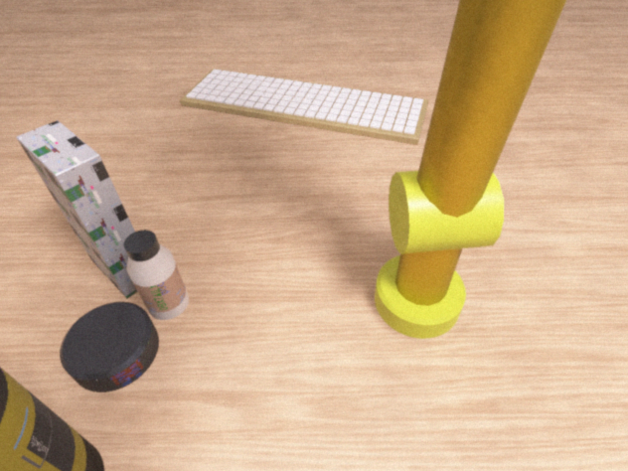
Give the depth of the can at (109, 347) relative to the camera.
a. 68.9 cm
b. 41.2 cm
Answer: b
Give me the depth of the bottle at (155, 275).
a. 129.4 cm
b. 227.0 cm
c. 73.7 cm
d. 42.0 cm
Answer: d
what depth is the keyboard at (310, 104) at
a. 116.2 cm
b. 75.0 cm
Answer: b
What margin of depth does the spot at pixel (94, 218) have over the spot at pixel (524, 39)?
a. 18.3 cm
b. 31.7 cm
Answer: a
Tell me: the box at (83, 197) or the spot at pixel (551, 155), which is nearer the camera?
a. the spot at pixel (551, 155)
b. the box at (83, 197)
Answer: b
